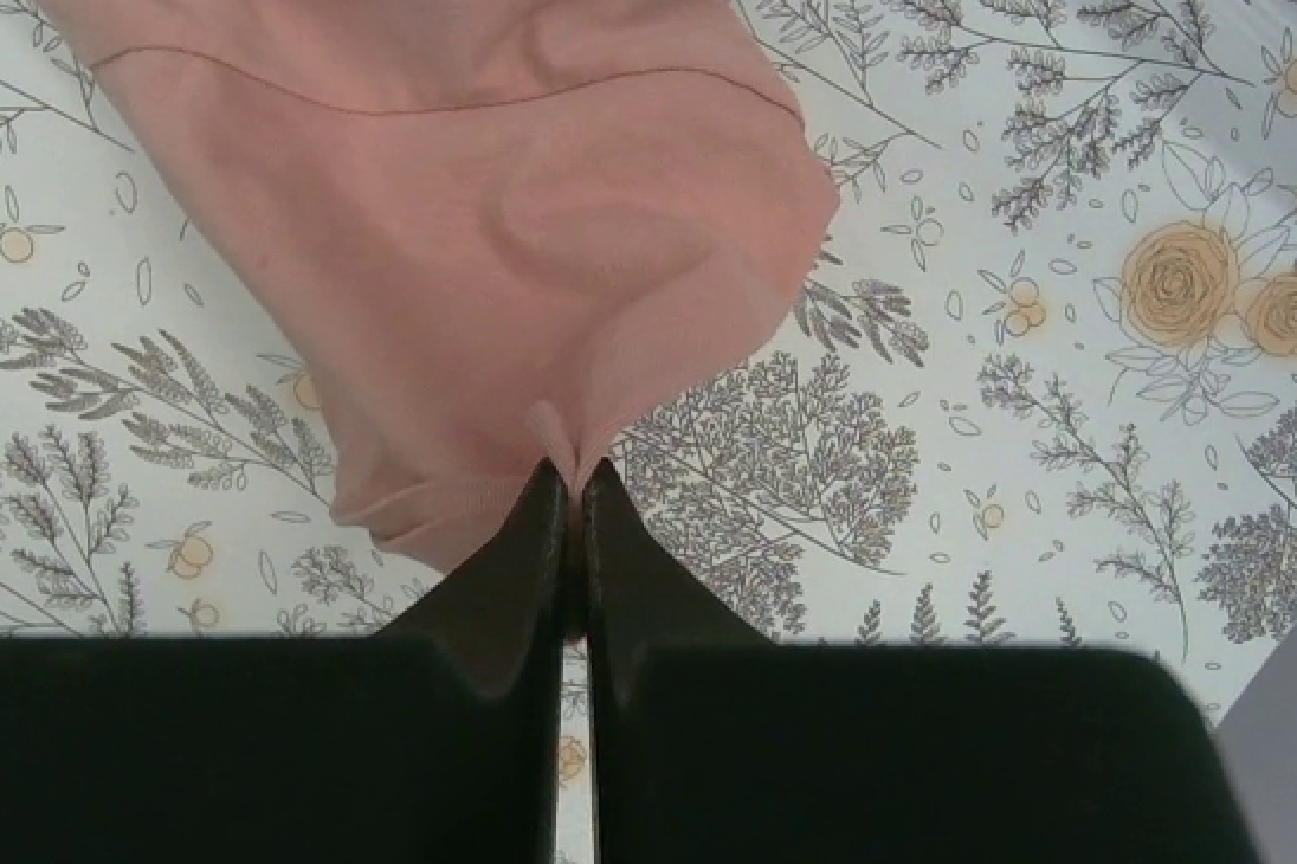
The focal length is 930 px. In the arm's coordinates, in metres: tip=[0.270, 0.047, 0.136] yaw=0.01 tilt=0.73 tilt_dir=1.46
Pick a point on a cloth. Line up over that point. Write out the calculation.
Cloth: at (413, 34)
Spot straight below the gripper: (536, 362)
Offset right in the image ~ -0.031 m
Offset up in the image ~ 0.085 m
Image right, in the arm's axes = (cos(yaw), sin(yaw)) = (cos(0.01), sin(0.01)) = (1.000, 0.010)
Image up, in the arm's axes = (-sin(yaw), cos(yaw)) = (-0.010, 1.000)
Move = offset right * image right + offset up * image up = -0.031 * (1.000, 0.010) + 0.085 * (-0.010, 1.000) = (-0.032, 0.085) m
Target = tip + move = (0.270, 0.047) + (-0.032, 0.085) = (0.238, 0.132) m
Length of the move = sqrt((-0.032)**2 + 0.085**2) = 0.091 m
Already lined up (within 0.02 m)? 0.091 >= 0.02, so no
